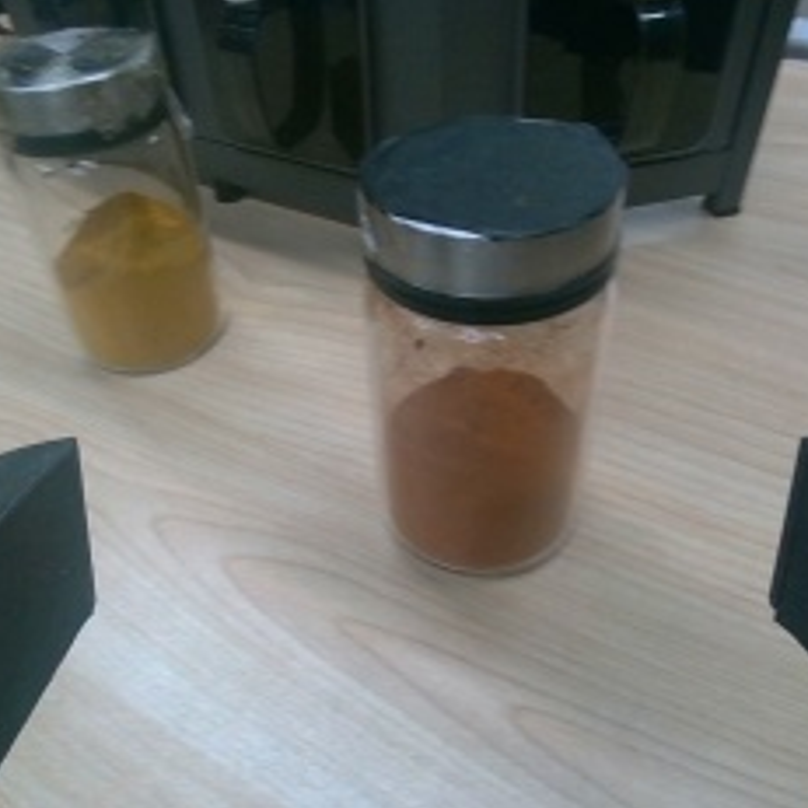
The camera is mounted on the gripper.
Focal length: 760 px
Need the jar located at x=494, y=194's length. Around 4.5 inches
I'm curious how wide the jar located at x=494, y=194 is. Around 1.9 inches
Report the depth value at the jar located at x=494, y=194. Around 5.8 inches
